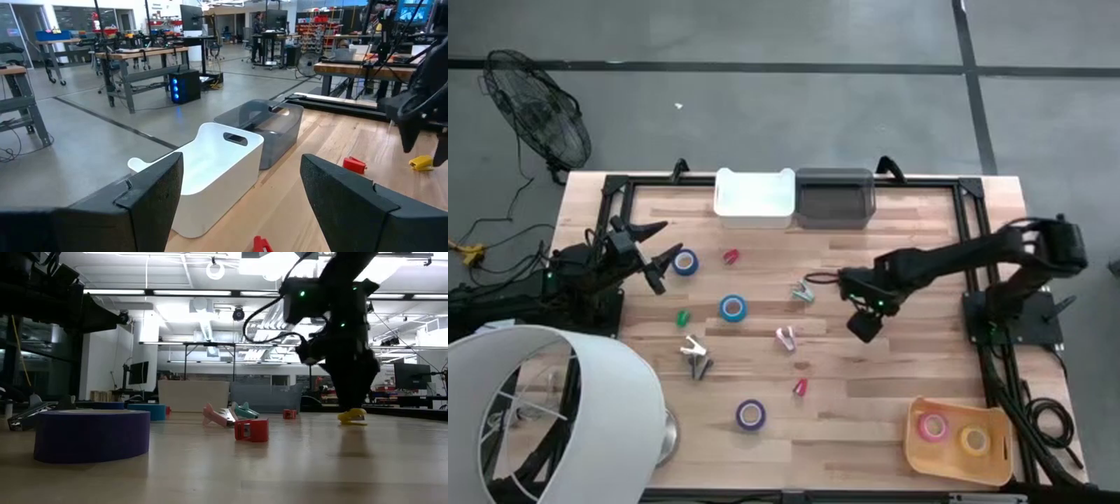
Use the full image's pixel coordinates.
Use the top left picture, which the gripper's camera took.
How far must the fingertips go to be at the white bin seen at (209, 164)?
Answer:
About 13.8 in.
